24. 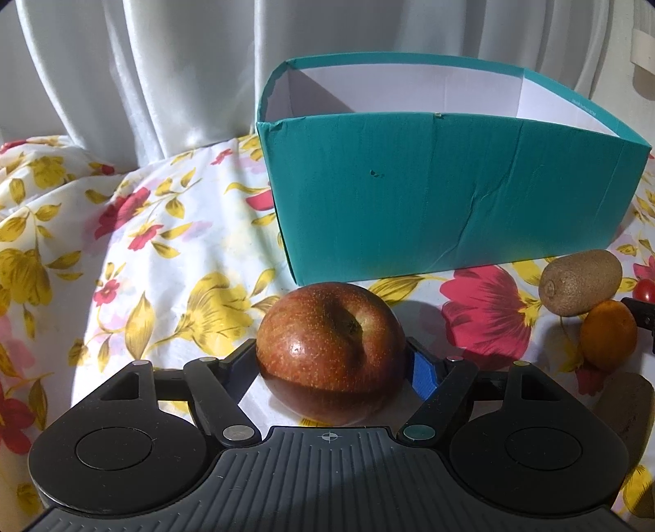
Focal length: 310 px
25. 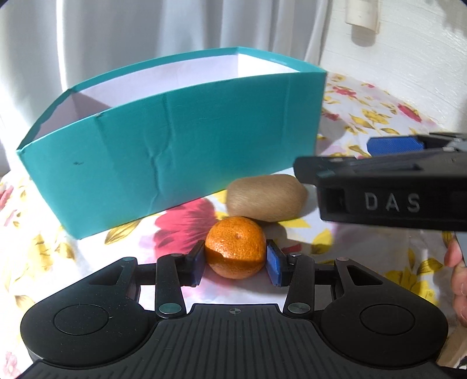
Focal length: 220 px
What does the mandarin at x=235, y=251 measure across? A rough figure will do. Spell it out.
four centimetres
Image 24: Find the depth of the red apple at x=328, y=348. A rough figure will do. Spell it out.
ten centimetres
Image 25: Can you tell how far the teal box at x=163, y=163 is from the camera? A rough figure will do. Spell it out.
seventeen centimetres
